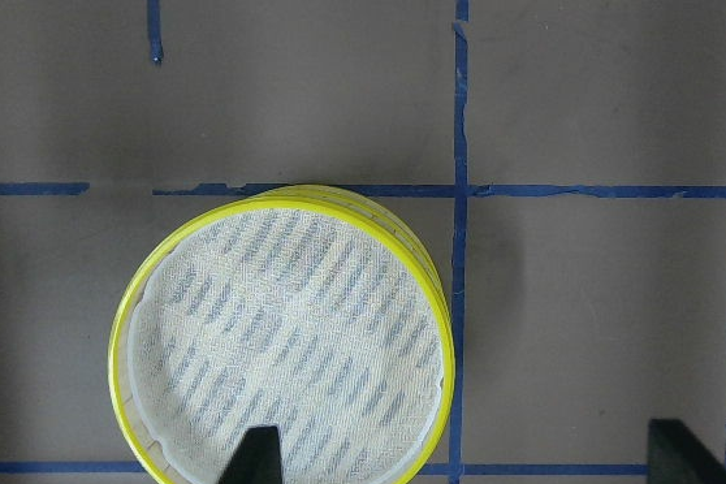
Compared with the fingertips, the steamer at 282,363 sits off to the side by 4.2 inches left.
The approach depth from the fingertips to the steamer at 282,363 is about 10.0 inches.
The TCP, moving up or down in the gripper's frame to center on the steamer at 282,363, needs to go 2.7 inches down.
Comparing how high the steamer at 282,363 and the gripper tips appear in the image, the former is higher.
